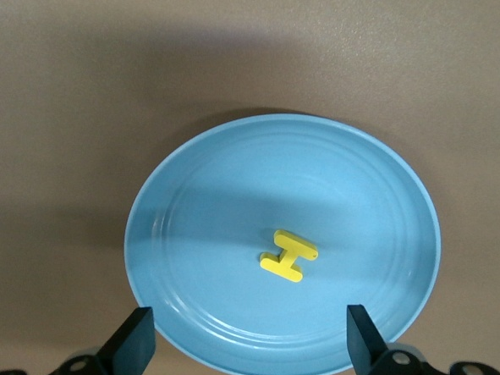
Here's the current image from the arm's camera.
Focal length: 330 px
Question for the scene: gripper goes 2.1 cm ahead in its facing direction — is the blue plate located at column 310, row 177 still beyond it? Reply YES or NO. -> YES
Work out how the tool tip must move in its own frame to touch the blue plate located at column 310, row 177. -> right by 1.4 in, up by 2.5 in and forward by 1.8 in
